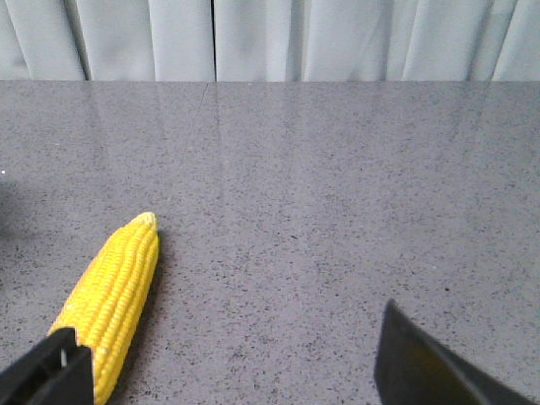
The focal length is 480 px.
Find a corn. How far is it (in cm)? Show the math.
Location: (112, 302)
Opposite edges: (71, 292), (140, 317)
Size in the image = sqrt((140 - 71)^2 + (317 - 292)^2) = 73 px
Actual size: about 4.8 cm
Distance from the camera = focal length * actual size / size in the image = 480 * 4.8 / 73 = 31.6 cm
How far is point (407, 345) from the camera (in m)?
0.098
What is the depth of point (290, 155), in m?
0.545
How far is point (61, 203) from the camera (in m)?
0.485
